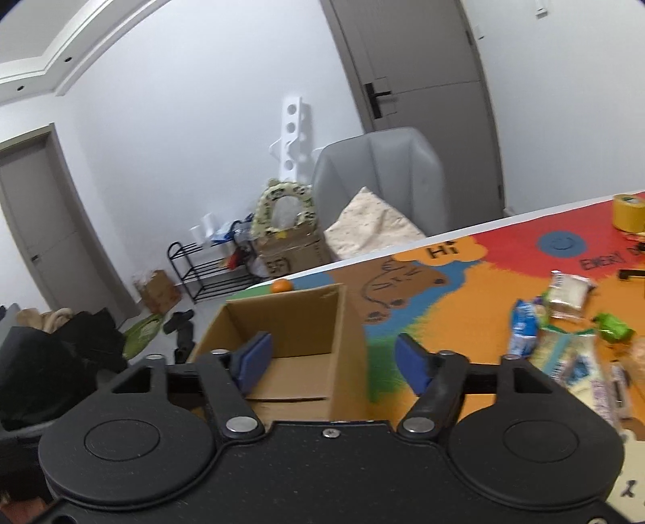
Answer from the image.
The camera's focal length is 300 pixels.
Question: From the camera's viewpoint, is the spot at [389, 21] closer in than the blurred loose snacks @ [564, 335]? Write 1 for yes and 0 for no.
Answer: 0

Question: Could you estimate how far the spot at [435, 86] is from the camera?
Answer: About 1.568 m.

Question: What's the distance from my viewpoint to the spot at [443, 38]?
Answer: About 1.392 m.

Question: Between the spot at [440, 342] and the spot at [150, 82], what's closest to the camera?
Answer: The spot at [440, 342].

Question: How far away from the viewer does the spot at [519, 351] sit?
Answer: About 0.255 m.

